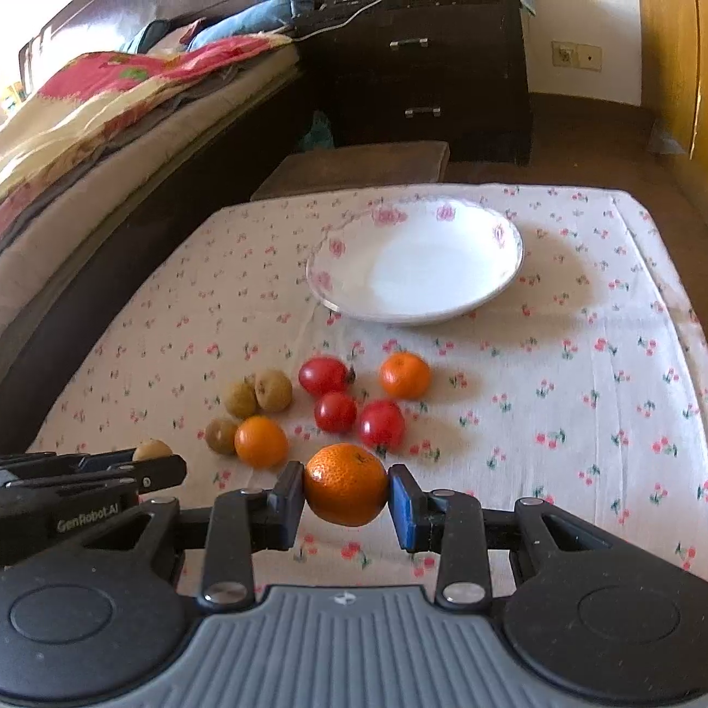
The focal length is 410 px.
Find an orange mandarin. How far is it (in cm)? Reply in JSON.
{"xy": [346, 483], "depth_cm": 12.8}
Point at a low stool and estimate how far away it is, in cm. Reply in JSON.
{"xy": [357, 164], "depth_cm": 54.1}
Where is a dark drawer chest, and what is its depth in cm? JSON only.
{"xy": [422, 71], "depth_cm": 77.8}
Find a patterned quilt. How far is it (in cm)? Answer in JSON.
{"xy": [41, 164], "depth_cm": 35.9}
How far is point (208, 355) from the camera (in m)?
0.350
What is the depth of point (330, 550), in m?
0.221
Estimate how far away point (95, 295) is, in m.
0.426
